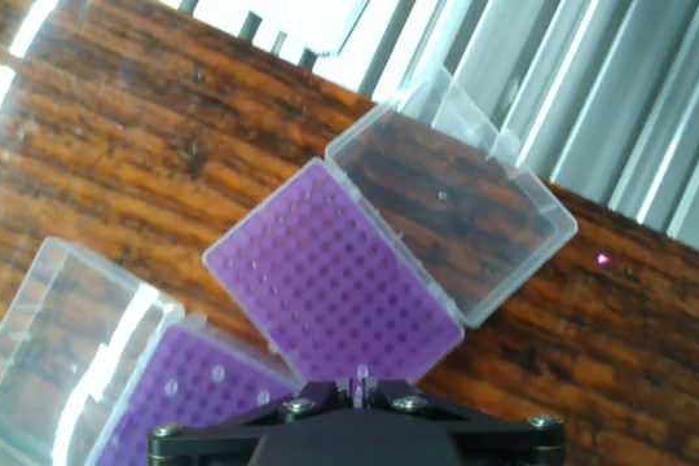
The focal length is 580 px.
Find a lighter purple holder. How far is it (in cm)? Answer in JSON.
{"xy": [330, 293], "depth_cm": 30.7}
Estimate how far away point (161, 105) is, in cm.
35.3
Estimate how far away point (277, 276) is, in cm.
30.7
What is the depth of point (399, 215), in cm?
35.0
